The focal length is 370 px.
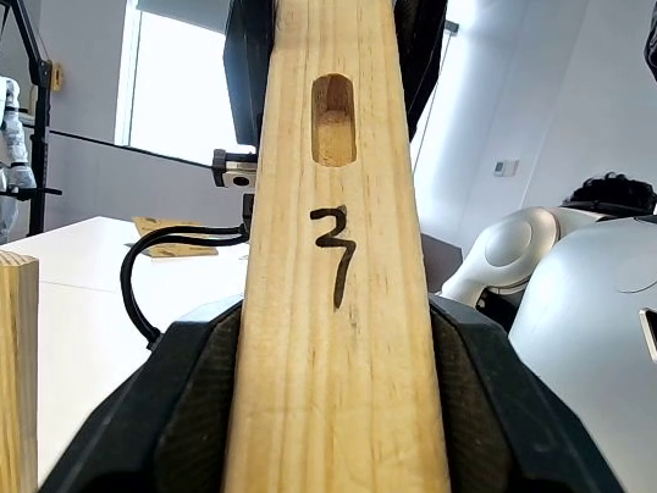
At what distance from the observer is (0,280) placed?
16.8 cm

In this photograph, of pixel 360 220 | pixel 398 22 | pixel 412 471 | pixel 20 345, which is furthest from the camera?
pixel 20 345

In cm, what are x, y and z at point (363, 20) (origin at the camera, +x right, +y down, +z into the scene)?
(1.1, -7.1, 12.1)

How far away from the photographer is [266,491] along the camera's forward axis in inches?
2.39

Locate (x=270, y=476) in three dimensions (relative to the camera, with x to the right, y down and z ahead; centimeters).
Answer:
(-1.0, 4.0, 6.2)

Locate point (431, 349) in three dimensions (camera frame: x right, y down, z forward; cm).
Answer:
(2.1, 2.1, 7.3)

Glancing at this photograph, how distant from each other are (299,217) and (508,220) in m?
0.24

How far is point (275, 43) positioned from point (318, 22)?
0.051 ft

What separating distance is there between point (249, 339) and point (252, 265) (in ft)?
0.06

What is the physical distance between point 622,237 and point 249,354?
176 mm

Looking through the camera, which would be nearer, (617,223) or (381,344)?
(381,344)

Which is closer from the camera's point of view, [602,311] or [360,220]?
[360,220]

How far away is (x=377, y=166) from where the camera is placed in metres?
0.09

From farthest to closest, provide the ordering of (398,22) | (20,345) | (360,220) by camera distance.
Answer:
(20,345) → (398,22) → (360,220)

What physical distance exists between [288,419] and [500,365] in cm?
3.9

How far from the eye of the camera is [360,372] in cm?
7.0

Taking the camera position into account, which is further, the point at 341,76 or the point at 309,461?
the point at 341,76

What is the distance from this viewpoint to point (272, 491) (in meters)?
0.06

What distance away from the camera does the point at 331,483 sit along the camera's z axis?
0.06 meters

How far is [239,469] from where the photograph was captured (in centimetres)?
6.3

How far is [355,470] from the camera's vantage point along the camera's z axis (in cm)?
6.1

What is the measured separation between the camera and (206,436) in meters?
0.06

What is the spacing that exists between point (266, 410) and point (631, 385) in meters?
0.13
